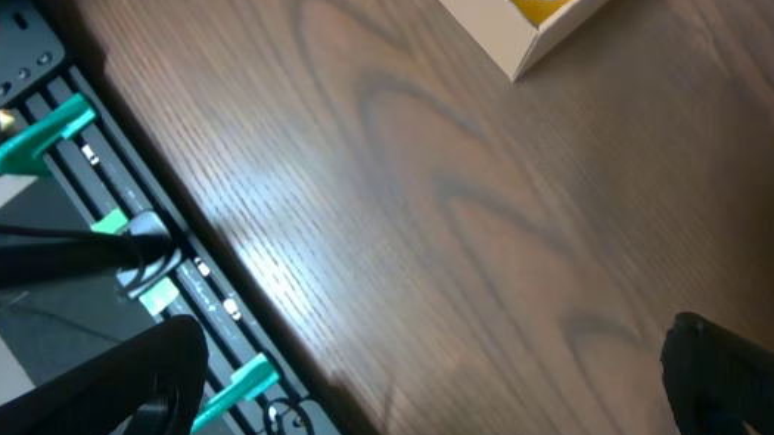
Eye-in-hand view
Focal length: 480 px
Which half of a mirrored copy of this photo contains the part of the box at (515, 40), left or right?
left

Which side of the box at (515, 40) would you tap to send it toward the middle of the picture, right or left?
right

